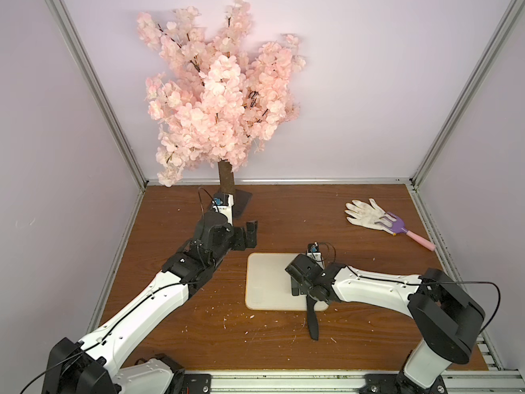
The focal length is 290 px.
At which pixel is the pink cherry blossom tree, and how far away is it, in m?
(213, 121), 0.659 m
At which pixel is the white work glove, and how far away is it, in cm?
(360, 212), 112.3 cm
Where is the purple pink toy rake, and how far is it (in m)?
(398, 227), 1.065 m
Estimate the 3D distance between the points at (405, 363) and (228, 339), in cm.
46.2
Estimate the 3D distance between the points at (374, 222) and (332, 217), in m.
0.16
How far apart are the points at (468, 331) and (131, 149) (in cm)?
117.1
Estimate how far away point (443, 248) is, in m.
1.08
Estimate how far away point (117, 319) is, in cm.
46.1
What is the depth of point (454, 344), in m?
0.44
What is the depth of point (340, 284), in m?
0.61
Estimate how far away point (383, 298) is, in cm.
53.6
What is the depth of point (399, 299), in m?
0.50
